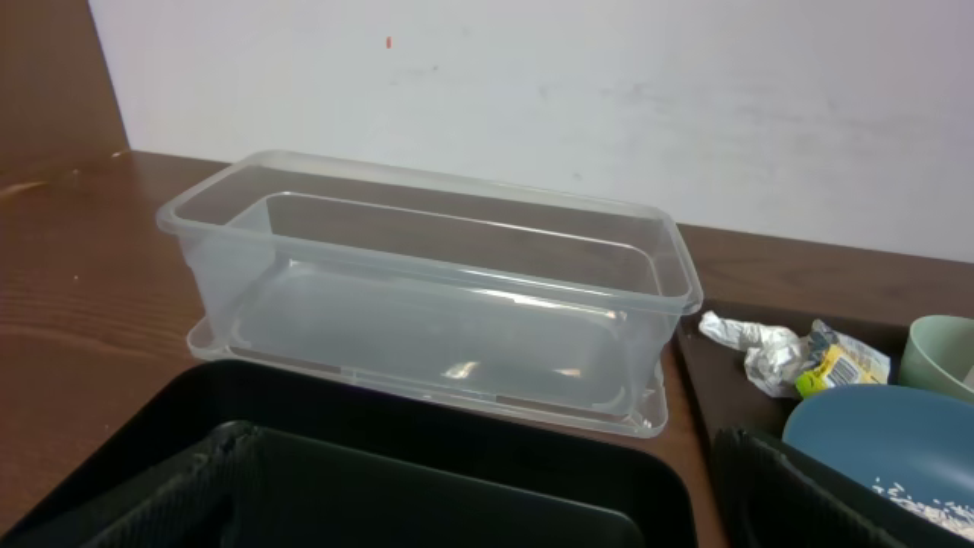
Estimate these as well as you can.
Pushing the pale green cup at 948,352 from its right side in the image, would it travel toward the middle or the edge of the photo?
the middle
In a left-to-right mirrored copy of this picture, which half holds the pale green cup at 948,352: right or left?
left
